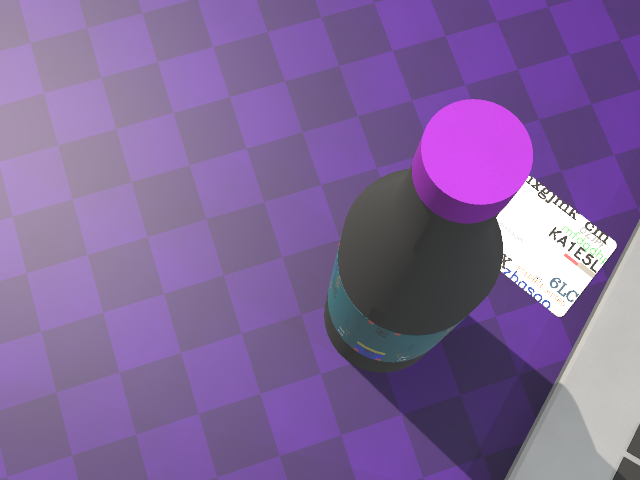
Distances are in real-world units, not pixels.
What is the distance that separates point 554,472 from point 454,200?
24.4 cm

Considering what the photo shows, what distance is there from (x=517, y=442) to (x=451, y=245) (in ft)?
0.69

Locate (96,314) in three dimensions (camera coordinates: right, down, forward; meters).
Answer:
(-0.115, 0.038, 0.446)

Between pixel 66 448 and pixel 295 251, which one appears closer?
pixel 66 448

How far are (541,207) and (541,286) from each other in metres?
0.04

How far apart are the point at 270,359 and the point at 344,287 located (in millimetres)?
122

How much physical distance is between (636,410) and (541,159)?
0.14 metres

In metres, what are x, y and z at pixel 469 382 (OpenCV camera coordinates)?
(0.077, 0.073, 0.444)

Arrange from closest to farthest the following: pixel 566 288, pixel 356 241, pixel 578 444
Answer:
pixel 356 241 → pixel 578 444 → pixel 566 288

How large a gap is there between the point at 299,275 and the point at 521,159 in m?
0.24

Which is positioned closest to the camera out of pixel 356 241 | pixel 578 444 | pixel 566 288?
pixel 356 241

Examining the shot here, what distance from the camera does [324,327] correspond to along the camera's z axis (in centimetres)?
44.9

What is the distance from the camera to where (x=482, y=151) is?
23.0cm

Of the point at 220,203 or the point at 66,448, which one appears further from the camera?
the point at 220,203

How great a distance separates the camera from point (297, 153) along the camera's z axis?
1.557 feet

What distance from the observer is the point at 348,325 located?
37.2cm

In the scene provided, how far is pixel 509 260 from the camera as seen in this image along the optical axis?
462mm

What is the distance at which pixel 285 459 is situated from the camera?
0.43 metres

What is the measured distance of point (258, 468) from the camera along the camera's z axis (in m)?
0.43

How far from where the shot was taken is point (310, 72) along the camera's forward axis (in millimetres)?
488

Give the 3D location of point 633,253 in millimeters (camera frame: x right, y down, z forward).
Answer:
(164, 7, 454)

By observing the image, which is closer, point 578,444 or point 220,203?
point 578,444

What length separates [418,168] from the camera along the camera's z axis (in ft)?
0.77
